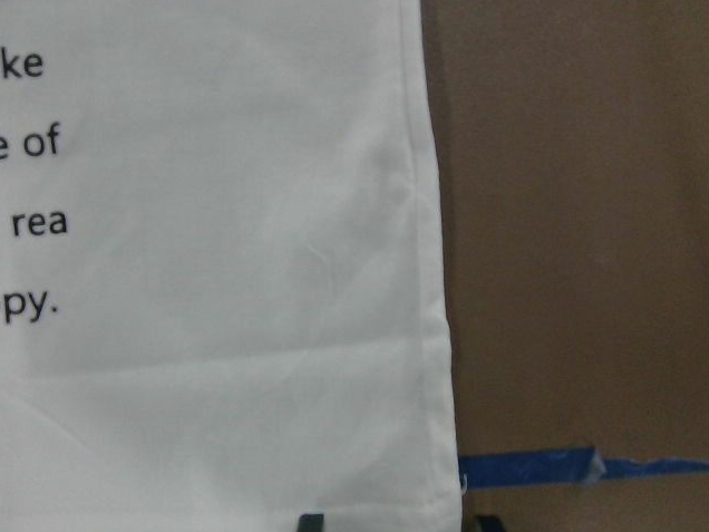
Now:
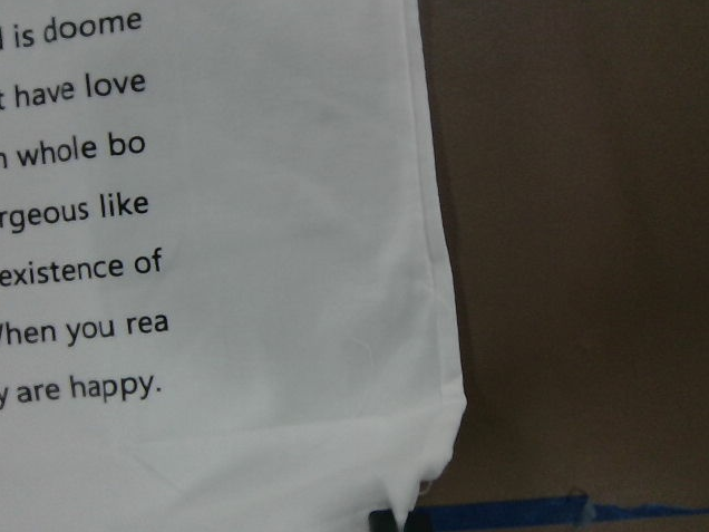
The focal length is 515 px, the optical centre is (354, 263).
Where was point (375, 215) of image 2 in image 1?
[341, 87]
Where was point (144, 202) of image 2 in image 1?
[37, 62]
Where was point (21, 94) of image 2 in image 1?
out of view
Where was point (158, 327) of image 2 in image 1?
[54, 228]
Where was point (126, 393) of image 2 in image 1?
[11, 313]
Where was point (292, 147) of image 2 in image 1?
out of view
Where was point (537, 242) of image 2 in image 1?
[546, 129]
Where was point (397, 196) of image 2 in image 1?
[371, 63]
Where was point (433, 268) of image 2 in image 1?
[414, 157]
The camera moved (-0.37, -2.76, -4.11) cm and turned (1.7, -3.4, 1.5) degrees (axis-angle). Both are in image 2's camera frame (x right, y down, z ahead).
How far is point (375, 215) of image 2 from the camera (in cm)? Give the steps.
Match in image 1: (341, 87)
Lens distortion: small
Corrected for the turn = (341, 87) rotated by (-1.7, 3.4, -1.5) degrees = (367, 104)
Disparity in y = 104 − 215 = -111 px
Pixels from centre = 104 − 263 = -159 px
Depth = (focal length × move down − pixels from centre × move ahead) / disparity = (515 × (-2.76) − (-159) × (-4.11)) / (-111) = (-1421.4 − 653.49) / (-111) = -2074.89 / (-111) = 18.7 cm
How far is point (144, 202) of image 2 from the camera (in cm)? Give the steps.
Match in image 1: (37, 62)
Lens distortion: small
Corrected for the turn = (37, 62) rotated by (-1.7, 3.4, -1.5) degrees = (76, 93)
Disparity in y = 93 − 202 = -109 px
Pixels from centre = 93 − 263 = -170 px
Depth = (focal length × move down − pixels from centre × move ahead) / disparity = (515 × (-2.76) − (-170) × (-4.11)) / (-109) = (-1421.4 − 698.7) / (-109) = -2120.1 / (-109) = 19.5 cm
